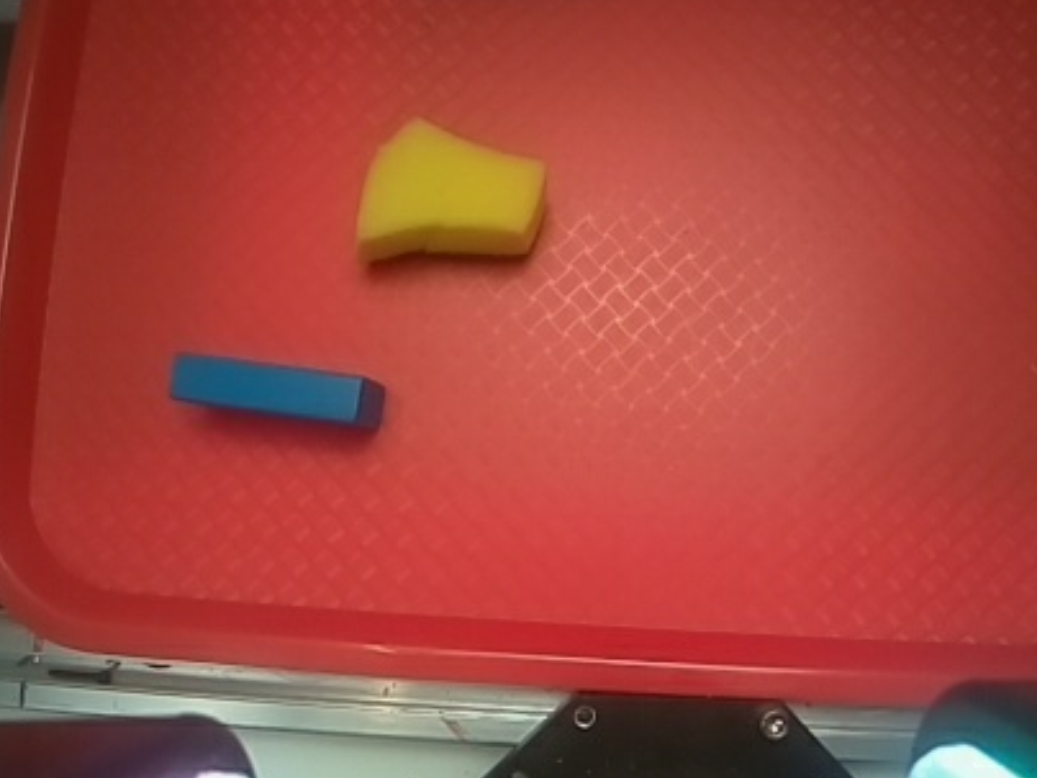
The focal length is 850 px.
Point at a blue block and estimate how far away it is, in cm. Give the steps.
Pixel: (201, 381)
Endpoints: (174, 376), (382, 405)
Size in the image = √((382 - 174)² + (405 - 376)²) = 210 px
True size ≈ 6.6 cm
Depth = focal length × true size / size in the image = 850 × 6.6 / 210 = 26.7 cm
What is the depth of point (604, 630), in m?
0.284
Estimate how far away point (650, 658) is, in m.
0.274
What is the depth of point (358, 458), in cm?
29.0
